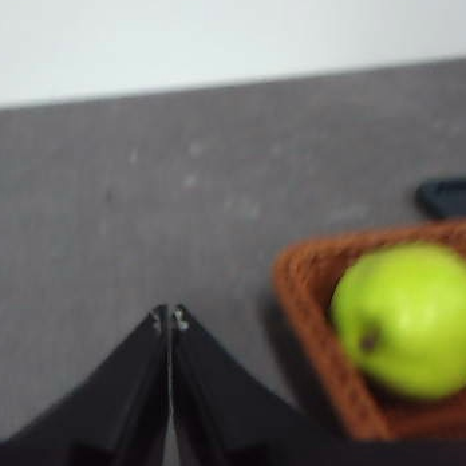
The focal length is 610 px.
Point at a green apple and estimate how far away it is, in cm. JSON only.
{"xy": [414, 320], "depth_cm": 26.6}
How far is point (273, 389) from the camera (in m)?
0.332
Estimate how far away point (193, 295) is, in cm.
41.1
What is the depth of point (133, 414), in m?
0.086
